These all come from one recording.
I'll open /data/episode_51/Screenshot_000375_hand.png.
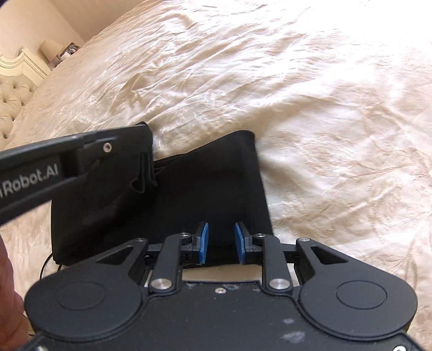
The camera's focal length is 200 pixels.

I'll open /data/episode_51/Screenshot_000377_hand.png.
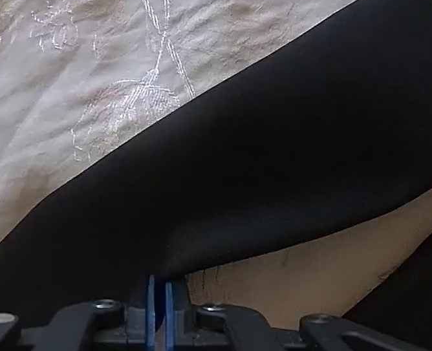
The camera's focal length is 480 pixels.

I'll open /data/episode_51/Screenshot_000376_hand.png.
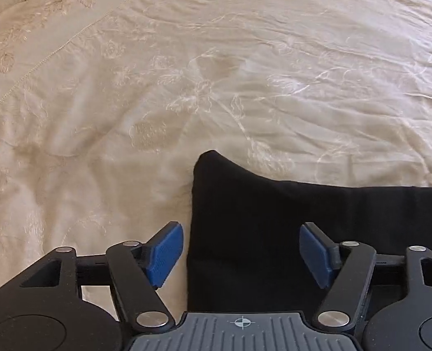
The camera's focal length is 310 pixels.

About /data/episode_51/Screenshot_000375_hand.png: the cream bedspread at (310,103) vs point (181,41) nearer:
the cream bedspread at (310,103)
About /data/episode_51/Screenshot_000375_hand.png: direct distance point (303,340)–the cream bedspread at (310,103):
9.5 inches
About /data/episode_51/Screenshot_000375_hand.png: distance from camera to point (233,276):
6.8 inches
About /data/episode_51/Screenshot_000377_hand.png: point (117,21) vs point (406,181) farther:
point (117,21)
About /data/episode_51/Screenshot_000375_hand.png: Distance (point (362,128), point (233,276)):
8.3 inches
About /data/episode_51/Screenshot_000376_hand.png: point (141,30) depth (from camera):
23.5 inches
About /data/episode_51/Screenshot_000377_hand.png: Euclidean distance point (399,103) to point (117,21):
5.5 inches
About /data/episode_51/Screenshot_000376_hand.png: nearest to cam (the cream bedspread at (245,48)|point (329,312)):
point (329,312)
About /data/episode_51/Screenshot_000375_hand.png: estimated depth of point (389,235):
5.1 inches
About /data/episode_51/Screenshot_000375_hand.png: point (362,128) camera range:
7.2 inches
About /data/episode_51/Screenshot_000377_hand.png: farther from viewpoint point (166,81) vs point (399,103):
point (166,81)
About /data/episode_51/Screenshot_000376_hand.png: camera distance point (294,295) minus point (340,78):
-7.6 inches
